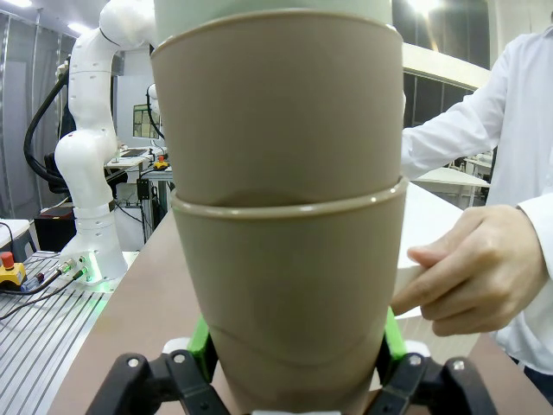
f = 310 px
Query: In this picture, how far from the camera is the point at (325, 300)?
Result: 0.074 metres.
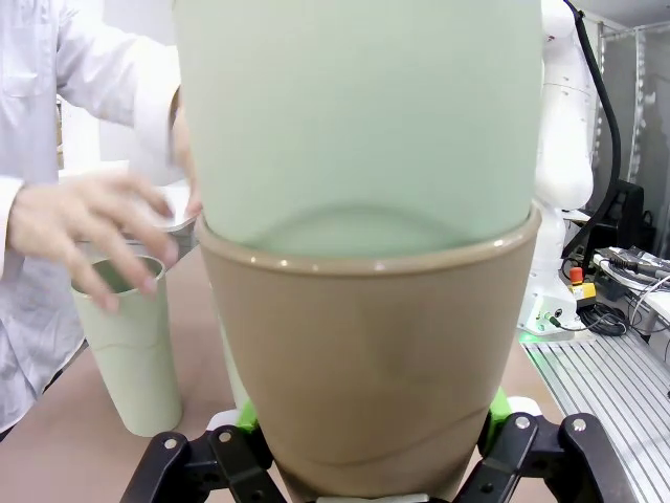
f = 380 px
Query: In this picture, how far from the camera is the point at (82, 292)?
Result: 0.255 metres.
